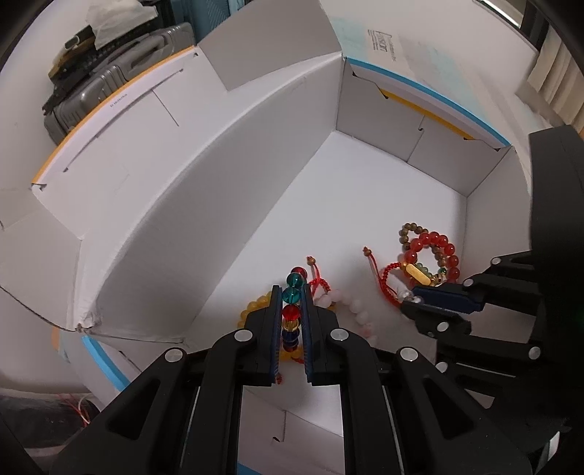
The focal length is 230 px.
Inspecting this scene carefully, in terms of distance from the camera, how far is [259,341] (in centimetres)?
8.0

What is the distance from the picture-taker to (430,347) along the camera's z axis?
0.17m

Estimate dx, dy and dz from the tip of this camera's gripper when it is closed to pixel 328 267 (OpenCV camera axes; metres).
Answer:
(0.036, -0.009, 0.077)

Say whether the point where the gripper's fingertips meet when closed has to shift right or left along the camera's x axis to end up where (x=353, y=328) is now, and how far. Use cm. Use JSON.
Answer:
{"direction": "right", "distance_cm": 5.6}

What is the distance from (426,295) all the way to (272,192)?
6.54 inches

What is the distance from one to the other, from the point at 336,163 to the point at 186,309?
0.23 meters

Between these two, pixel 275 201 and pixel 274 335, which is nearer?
pixel 274 335

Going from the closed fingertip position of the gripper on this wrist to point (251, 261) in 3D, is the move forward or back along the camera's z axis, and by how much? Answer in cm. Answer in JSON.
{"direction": "forward", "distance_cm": 8.0}

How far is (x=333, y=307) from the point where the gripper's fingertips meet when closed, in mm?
72

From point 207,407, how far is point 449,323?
0.432ft

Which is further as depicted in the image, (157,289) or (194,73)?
(194,73)

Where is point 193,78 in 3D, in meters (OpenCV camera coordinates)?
(-0.159, -0.266, 0.273)

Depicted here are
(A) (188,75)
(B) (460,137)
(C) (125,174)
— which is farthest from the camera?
(A) (188,75)

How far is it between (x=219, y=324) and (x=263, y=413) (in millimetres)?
89

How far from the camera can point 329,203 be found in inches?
9.35

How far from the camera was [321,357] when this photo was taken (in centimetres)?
7.1

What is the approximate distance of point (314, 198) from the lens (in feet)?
0.79

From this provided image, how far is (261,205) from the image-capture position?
21.1cm

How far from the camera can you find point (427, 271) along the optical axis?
0.639 feet

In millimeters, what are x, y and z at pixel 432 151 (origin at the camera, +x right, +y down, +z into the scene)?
(182, -113, 229)

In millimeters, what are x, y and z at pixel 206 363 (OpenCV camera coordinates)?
(-28, 41, 63)

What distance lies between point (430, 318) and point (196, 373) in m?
0.14

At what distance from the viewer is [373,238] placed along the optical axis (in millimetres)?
219

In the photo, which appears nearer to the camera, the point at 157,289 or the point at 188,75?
the point at 157,289

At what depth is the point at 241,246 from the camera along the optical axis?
0.21 m

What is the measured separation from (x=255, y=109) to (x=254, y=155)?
0.119 ft

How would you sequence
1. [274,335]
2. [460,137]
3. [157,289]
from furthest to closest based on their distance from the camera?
[460,137] → [157,289] → [274,335]
